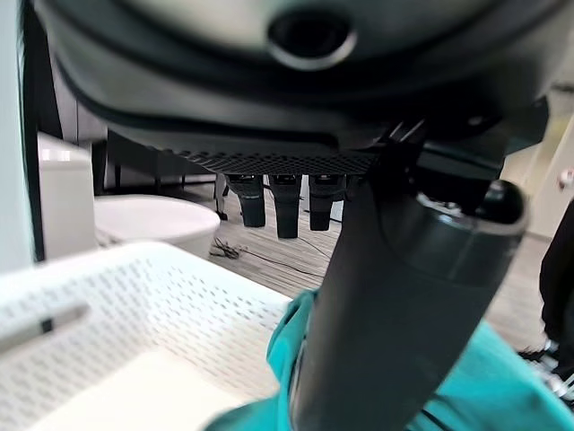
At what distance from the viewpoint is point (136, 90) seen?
0.05 meters

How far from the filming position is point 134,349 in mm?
317

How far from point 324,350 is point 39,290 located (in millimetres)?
269

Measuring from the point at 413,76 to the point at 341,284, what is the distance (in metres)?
0.04

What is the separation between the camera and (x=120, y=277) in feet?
0.93

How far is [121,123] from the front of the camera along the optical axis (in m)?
0.06

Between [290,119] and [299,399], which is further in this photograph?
[299,399]

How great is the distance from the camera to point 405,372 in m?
0.06

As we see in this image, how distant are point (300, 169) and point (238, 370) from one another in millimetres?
284

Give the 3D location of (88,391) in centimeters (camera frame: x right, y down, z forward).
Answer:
(-21.5, 16.8, 27.3)

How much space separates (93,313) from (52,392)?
7.5 cm

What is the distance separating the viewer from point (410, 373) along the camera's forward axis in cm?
6.3

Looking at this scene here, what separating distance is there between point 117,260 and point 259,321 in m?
0.16

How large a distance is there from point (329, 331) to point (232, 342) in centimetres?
26.1

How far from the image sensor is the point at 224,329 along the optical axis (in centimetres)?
29.5

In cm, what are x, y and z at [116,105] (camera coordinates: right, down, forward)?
(-3.7, -2.4, 5.5)

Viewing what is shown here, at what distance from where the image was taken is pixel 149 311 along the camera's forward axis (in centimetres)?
32.5

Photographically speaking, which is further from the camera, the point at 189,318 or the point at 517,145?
the point at 189,318

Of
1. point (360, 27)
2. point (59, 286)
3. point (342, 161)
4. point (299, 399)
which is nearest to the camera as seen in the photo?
point (360, 27)

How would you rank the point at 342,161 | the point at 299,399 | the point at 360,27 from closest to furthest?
the point at 360,27 < the point at 342,161 < the point at 299,399

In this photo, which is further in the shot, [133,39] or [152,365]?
[152,365]

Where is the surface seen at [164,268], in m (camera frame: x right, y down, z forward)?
(-0.155, 0.049, 0.310)

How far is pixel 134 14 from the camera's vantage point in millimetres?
43
